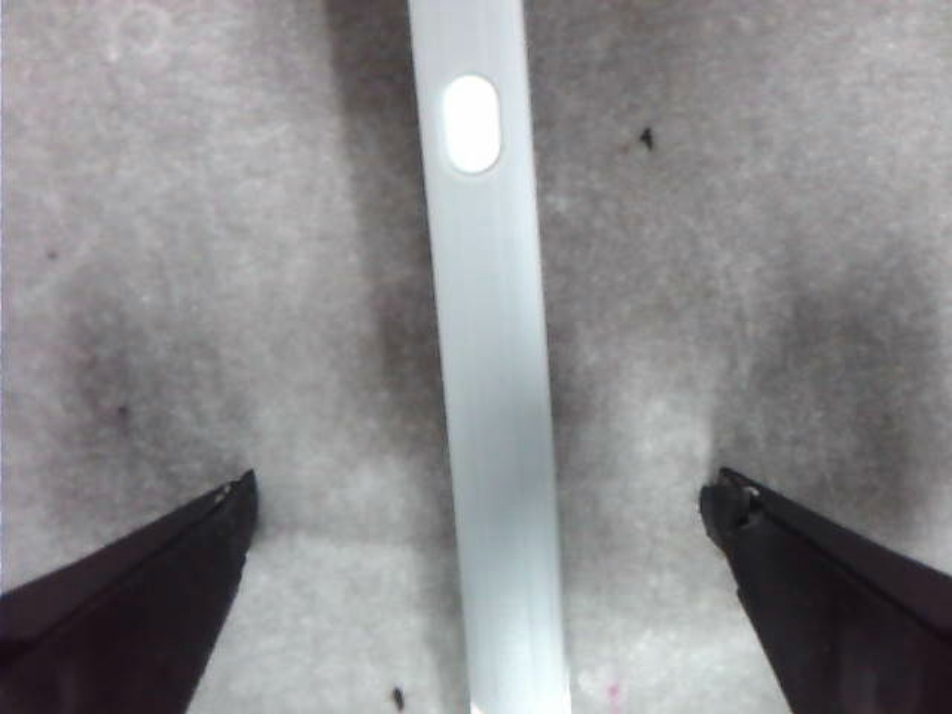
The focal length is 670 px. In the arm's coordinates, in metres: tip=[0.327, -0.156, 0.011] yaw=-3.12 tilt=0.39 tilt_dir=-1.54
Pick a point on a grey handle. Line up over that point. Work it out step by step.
Grey handle: pixel (491, 372)
Spot straight below the gripper: (486, 494)
Gap right in the image ≈ 0.001 m
Gap up in the image ≈ 0.023 m
Image right, in the arm's axes = (cos(yaw), sin(yaw)) = (cos(-3.12), sin(-3.12)) = (-1.000, -0.022)
Image up, in the arm's axes = (-sin(yaw), cos(yaw)) = (0.022, -1.000)
Move = gap right × image right + gap up × image up = 0.001 × (-1.000, -0.022) + 0.023 × (0.022, -1.000) = (0.000, -0.023) m
New position = tip + move = (0.327, -0.156) + (0.000, -0.023) = (0.327, -0.179) m
Length of the move = √(0.000² + (-0.023)²) = 0.023 m
Lined up before the move (within 0.02 m)? 0.023 ≥ 0.02, so no
